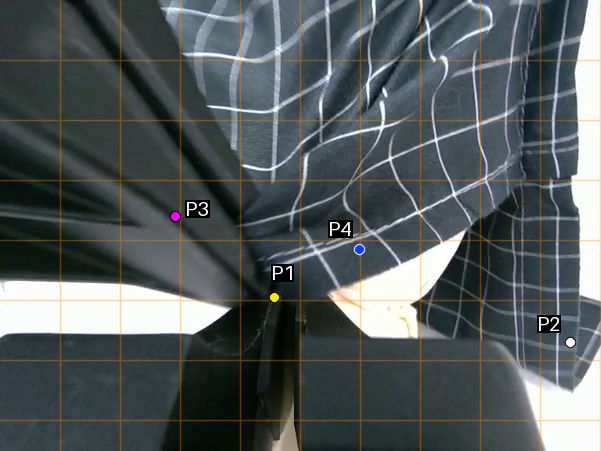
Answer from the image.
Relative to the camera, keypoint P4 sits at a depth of 96 millimeters.
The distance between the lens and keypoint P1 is 103 millimeters.
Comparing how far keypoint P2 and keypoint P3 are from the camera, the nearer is keypoint P3.
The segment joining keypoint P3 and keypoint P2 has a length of 195 millimeters.
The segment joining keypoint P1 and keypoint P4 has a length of 27 millimeters.
